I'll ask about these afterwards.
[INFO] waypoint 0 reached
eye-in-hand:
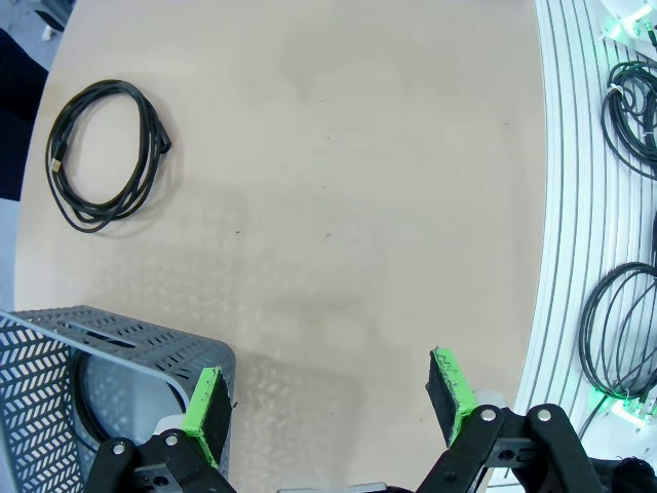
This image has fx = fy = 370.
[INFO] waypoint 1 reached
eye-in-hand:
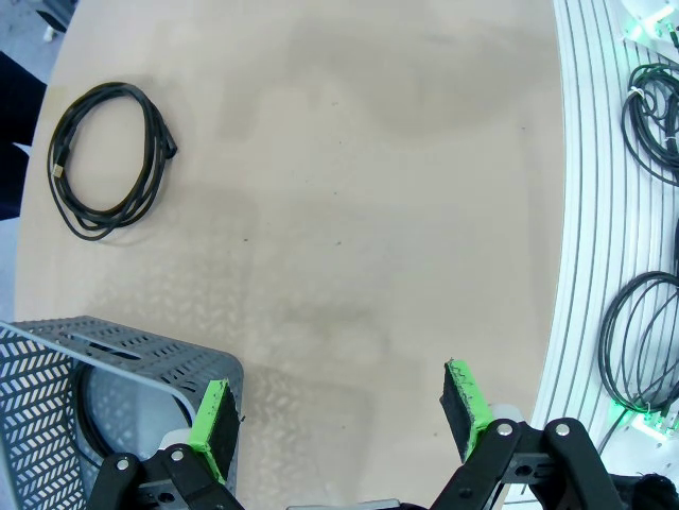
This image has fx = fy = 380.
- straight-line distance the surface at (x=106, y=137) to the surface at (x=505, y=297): 42.9 centimetres
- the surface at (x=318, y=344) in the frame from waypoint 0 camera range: 33.2 centimetres
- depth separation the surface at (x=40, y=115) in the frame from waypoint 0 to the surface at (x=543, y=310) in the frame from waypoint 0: 12.0 centimetres
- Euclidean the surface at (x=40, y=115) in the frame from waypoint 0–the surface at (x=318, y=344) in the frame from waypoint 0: 43.7 centimetres
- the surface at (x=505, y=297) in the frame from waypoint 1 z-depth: 32.5 centimetres
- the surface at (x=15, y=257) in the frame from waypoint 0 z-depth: 34.9 centimetres
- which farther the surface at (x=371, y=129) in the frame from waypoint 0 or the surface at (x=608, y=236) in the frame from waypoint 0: The surface at (x=608, y=236) in the frame from waypoint 0
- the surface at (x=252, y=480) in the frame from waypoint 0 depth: 33.7 centimetres
